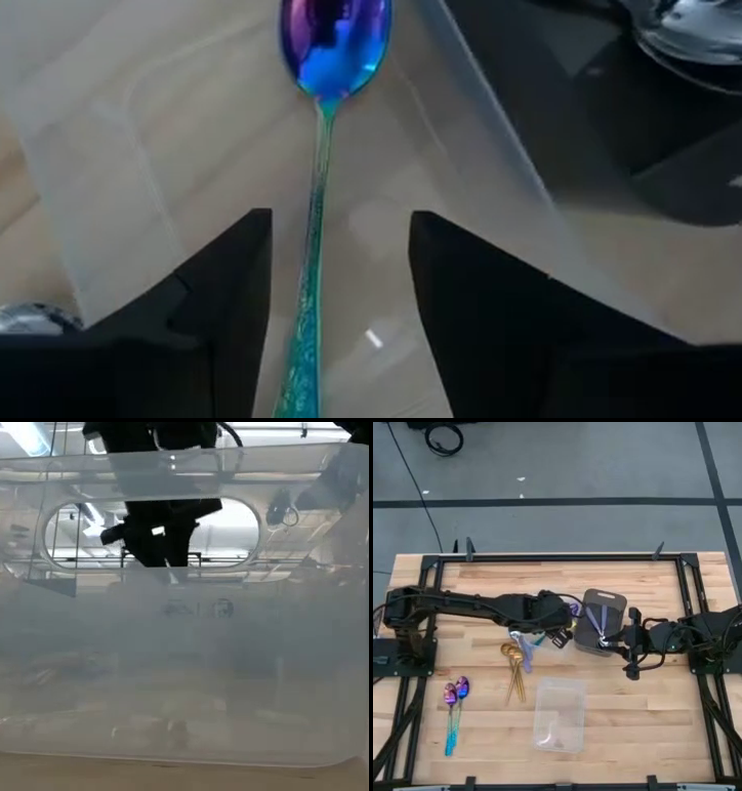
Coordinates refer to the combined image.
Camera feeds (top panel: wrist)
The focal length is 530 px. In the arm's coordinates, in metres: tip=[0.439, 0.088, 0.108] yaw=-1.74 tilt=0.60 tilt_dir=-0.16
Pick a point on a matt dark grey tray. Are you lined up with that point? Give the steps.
Matt dark grey tray: at (687, 129)
Going straight down, the gripper lands at: (329, 258)
Offset right in the picture ≈ 0.146 m
Offset up in the picture ≈ 0.050 m
Picture right, in the arm's axes = (cos(yaw), sin(yaw)) = (cos(-1.74), sin(-1.74)) = (-0.168, -0.986)
Picture up, in the arm's axes = (-sin(yaw), cos(yaw)) = (0.986, -0.168)
Move = offset right × picture right + offset up × picture up = 0.146 × (-0.168, -0.986) + 0.050 × (0.986, -0.168) = (0.025, -0.152) m
Target = tip + move = (0.439, 0.088) + (0.025, -0.152) = (0.464, -0.064) m
Distance to move = √(0.025² + (-0.152)²) = 0.154 m
Lined up (within 0.02 m)? 0.154 ≥ 0.02, so no
